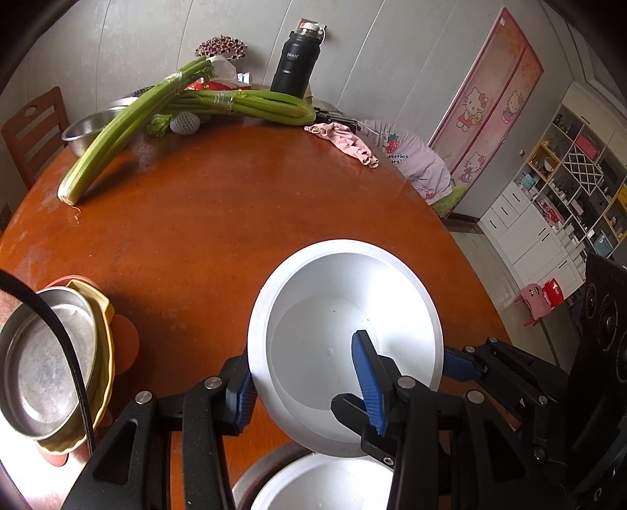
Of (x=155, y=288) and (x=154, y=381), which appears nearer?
(x=154, y=381)

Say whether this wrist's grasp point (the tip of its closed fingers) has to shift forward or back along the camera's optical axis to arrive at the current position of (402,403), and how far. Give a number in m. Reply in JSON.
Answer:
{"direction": "back", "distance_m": 0.060}

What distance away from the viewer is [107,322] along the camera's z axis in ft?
0.37

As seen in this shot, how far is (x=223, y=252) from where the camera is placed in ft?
0.78

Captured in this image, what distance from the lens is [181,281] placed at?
204 mm

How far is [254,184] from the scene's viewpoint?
32.2 centimetres

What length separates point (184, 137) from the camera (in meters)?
0.36

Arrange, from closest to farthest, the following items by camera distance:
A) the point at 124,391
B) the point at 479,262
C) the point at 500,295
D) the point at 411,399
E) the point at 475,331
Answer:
the point at 411,399, the point at 124,391, the point at 475,331, the point at 500,295, the point at 479,262

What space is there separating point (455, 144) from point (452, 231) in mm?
1006

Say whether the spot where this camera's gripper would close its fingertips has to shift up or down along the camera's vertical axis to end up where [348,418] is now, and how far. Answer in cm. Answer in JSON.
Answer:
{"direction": "down", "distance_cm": 3.1}

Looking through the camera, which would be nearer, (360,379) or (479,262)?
(360,379)

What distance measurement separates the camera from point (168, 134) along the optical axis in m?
0.36

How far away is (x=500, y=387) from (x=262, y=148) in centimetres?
47.1

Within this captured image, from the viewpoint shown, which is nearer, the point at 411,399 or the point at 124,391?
the point at 411,399

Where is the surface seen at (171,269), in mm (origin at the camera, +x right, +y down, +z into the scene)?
(-136, -5, 207)

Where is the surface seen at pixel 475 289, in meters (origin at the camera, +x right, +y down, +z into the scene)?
(0.283, 0.026, 0.345)

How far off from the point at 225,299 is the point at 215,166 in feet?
0.77

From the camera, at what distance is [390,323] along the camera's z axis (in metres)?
0.15

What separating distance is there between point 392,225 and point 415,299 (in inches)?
10.28

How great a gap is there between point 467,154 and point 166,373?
2171 millimetres

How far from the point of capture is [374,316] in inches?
6.08

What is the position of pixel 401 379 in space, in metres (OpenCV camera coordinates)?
(0.033, 0.039, 0.078)

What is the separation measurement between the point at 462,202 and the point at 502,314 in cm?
118.5

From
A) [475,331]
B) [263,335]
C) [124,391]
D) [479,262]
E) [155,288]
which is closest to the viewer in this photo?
[263,335]

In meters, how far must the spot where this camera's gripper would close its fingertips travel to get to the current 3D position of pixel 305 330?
0.01

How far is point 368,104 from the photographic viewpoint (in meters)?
1.01

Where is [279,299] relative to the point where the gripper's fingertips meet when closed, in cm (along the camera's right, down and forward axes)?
(-1.4, -2.3, -2.1)
